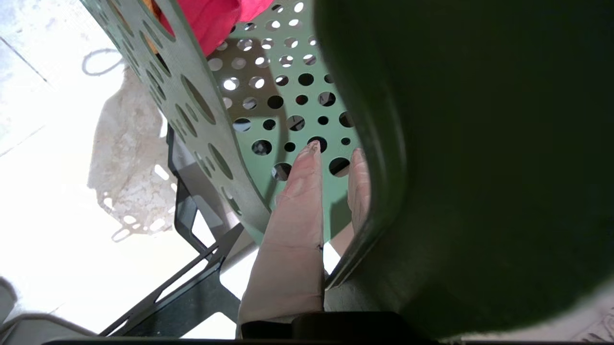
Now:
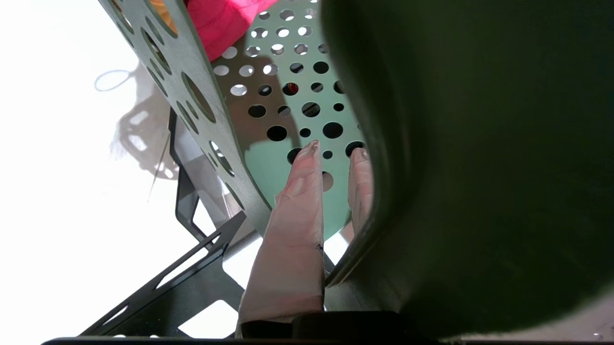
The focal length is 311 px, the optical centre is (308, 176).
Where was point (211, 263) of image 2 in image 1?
[209, 276]
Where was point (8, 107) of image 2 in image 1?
out of view
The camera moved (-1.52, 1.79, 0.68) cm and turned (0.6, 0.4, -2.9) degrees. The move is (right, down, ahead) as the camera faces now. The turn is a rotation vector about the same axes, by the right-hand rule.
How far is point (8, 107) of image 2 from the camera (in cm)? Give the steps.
Same point in image 1: out of view, so can't triangulate
Estimated depth ≈ 62.0 cm
